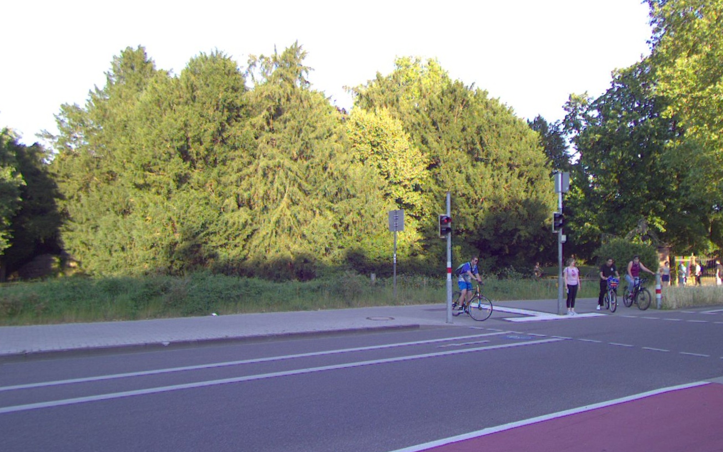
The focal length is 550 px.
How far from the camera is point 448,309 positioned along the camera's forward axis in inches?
652

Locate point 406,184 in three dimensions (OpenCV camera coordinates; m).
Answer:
(3.31, -2.90, 40.44)

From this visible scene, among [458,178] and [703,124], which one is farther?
[458,178]

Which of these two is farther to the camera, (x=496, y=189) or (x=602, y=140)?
(x=602, y=140)

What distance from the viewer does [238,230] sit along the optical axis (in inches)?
1400

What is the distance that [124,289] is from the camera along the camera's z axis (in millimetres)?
15711

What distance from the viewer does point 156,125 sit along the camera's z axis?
109 feet

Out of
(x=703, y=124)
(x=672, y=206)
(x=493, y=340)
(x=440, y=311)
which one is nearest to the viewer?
(x=493, y=340)

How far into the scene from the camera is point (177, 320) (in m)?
13.4

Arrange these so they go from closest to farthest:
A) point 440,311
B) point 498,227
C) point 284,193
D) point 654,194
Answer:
1. point 440,311
2. point 284,193
3. point 498,227
4. point 654,194

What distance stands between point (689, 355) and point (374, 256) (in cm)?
2718

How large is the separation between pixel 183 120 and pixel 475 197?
22.5 m

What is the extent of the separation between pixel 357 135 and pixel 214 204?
1167cm

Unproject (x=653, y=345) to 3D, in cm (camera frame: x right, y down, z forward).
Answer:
(514, 202, 960)

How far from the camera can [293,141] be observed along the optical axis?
3606cm

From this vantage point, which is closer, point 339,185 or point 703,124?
point 703,124

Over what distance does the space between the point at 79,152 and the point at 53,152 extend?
5.63m

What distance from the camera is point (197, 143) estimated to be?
1367 inches

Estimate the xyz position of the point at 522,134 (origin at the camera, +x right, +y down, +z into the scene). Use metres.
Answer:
(12.35, -6.71, 42.25)

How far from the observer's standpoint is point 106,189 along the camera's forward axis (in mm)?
41190

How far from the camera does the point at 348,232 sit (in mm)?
34487

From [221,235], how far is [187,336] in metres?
23.8

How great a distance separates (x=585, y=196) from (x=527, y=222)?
620 inches
